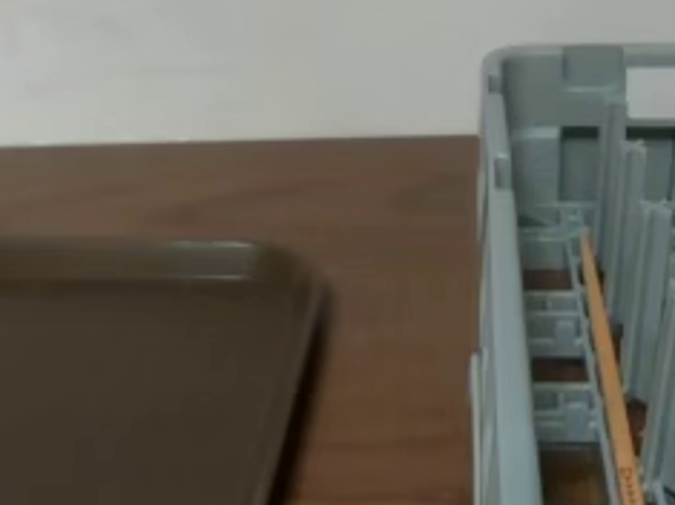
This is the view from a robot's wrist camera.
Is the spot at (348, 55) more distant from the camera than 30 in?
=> Nope.
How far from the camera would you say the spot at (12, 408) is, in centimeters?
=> 39.4 cm.
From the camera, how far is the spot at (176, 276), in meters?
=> 0.474 m.
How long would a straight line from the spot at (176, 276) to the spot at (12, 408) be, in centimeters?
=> 10.9 cm.
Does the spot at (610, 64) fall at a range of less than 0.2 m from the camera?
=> Nope.
